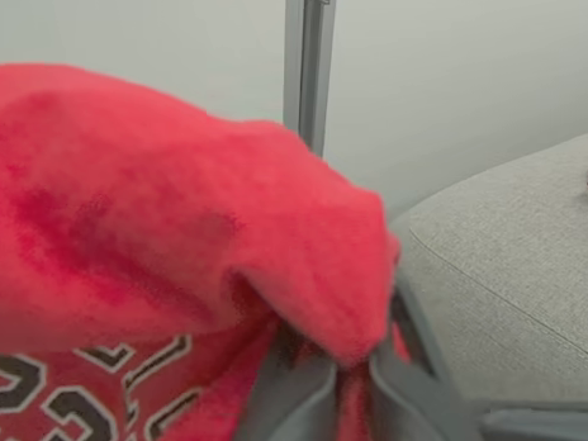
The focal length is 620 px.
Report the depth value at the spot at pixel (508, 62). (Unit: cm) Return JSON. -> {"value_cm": 98.7}
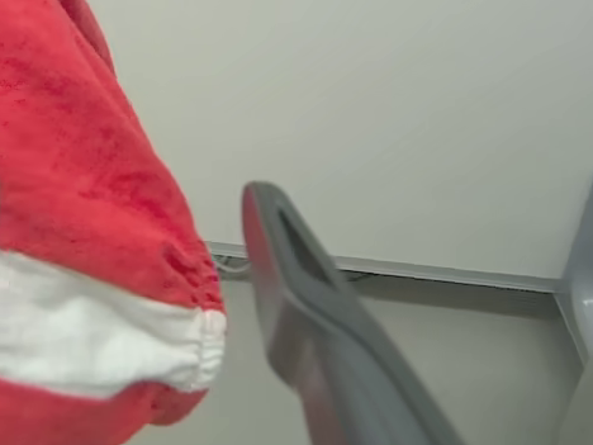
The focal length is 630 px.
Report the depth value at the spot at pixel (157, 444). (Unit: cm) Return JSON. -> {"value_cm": 64.7}
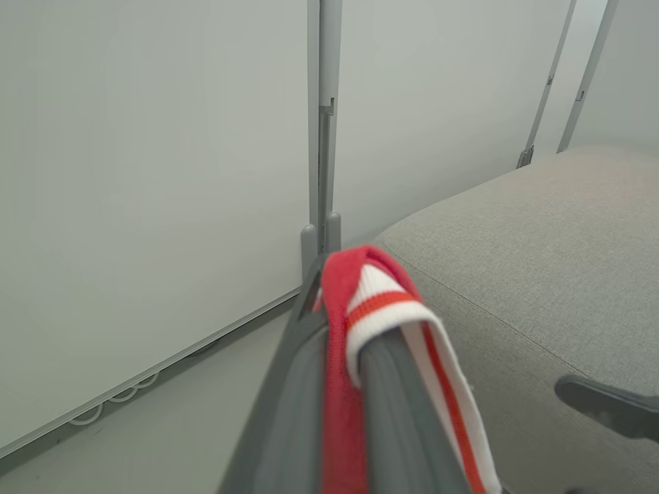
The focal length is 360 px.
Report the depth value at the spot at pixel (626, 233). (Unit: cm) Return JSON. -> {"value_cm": 51.3}
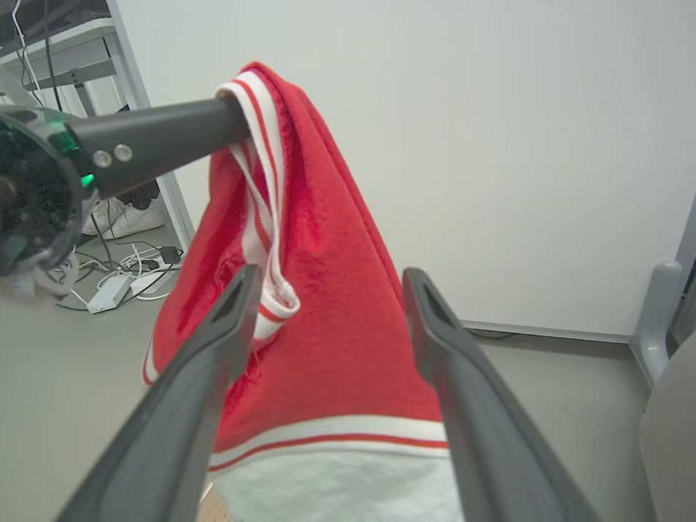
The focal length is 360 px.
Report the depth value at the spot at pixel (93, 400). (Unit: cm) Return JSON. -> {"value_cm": 77.5}
